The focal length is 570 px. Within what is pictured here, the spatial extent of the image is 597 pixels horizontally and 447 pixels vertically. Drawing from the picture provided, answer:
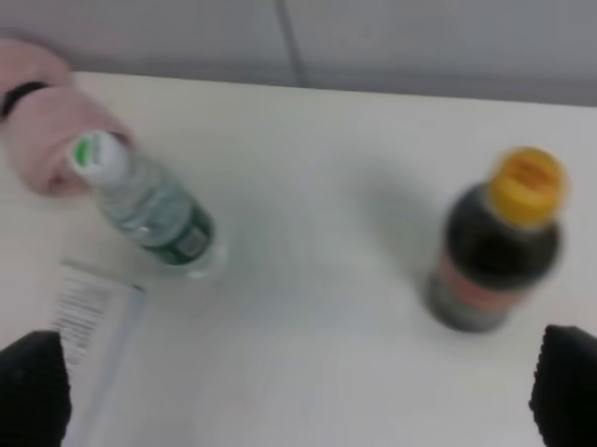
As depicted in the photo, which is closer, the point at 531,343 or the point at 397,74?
the point at 531,343

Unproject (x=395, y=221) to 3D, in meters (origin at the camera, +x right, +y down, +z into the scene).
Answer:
(0.085, -0.003, 0.506)

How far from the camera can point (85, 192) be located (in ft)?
1.84

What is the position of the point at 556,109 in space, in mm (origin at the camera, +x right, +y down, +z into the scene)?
(236, -106, 529)

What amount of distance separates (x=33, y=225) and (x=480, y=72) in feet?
1.48

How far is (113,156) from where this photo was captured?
0.32 m

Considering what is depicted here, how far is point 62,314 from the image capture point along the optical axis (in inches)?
20.24

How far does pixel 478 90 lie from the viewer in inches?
22.03

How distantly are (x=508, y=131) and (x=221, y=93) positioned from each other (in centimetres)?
28.4

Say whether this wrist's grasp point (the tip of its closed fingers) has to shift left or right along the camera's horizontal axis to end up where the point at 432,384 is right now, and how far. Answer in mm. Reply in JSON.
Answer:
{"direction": "right", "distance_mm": 101}

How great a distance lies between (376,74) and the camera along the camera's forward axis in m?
0.56

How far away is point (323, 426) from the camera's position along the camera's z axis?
44.9 cm

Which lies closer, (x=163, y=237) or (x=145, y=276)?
(x=163, y=237)

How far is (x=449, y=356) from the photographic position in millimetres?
456

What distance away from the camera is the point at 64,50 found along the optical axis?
0.61 m

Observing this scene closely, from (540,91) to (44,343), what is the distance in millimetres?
539

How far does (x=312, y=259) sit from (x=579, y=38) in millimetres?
290

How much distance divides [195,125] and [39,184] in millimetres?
156

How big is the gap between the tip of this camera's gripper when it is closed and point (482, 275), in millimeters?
205

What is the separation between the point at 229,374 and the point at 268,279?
87 millimetres

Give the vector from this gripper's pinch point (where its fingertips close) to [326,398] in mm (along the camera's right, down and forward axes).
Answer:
(18, 110, 337)

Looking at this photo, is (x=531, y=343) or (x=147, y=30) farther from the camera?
(x=147, y=30)

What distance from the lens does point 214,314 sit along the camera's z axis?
0.50 meters

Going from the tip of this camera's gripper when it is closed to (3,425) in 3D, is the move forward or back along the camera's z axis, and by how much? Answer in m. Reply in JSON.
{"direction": "back", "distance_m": 0.030}

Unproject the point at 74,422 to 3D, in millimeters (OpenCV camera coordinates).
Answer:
(-187, 164, 474)
